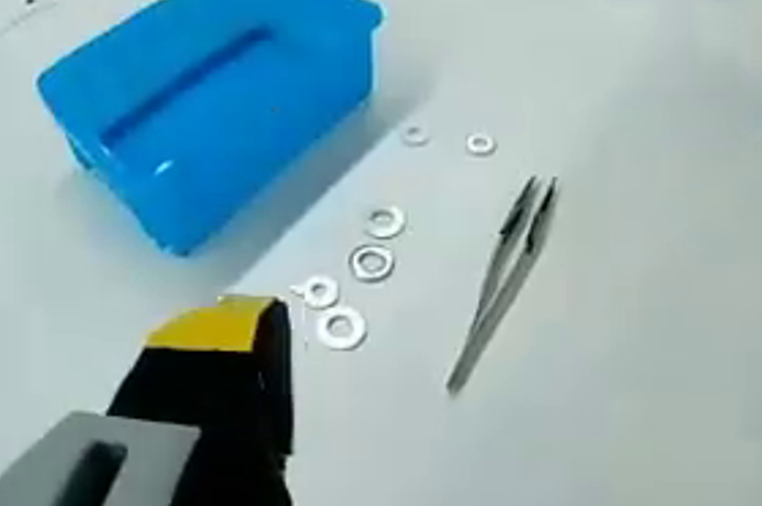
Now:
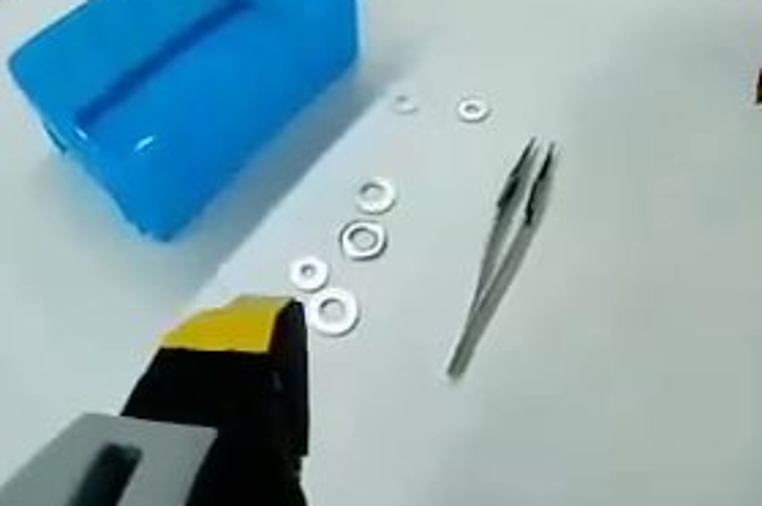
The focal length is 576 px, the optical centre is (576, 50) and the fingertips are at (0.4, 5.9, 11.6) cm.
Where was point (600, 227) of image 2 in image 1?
[602, 254]
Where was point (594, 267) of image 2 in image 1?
[592, 294]
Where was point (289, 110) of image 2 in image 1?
[306, 138]
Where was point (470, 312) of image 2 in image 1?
[470, 332]
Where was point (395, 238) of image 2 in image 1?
[402, 261]
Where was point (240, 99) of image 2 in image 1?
[258, 126]
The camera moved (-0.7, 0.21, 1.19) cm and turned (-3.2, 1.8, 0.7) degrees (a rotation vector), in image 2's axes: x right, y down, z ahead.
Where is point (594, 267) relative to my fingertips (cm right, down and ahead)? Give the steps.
Match in image 1: (592, 294)
Lens distortion: noticeable, but triangulation still works here
Corrected for the turn = (592, 294) rotated by (3.2, -1.8, -0.7) degrees = (576, 257)
Parallax in x = 576 - 594 = -18 px
Pixels from centre = 576 - 576 = 0 px
Depth = (focal length × move right - pixels from centre × move ahead) / parallax = (576 × (-0.7) - 0 × 1.19) / (-18) = (-403.2 - 0) / (-18) = -403.2 / (-18) = 22.4 cm
Right of the camera ≈ 0.7 cm
Down from the camera ≈ 8.9 cm
Offset = (right, down, depth) - fingertips = (0.7, 8.9, 22.4) - (0.4, 5.9, 11.6) = (0.3, 3.0, 10.8) cm
Between the fingers? no
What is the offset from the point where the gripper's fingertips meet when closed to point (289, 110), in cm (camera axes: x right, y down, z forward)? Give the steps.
Match in image 1: (306, 138)
Lens distortion: too large to triangulate
Estimated depth ≈ 25.5 cm
Right of the camera ≈ -14.0 cm
Down from the camera ≈ 2.9 cm
Offset = (right, down, depth) - fingertips = (-14.0, 2.9, 25.5) - (0.4, 5.9, 11.6) = (-14.4, -3.0, 13.9) cm
Between the fingers? no
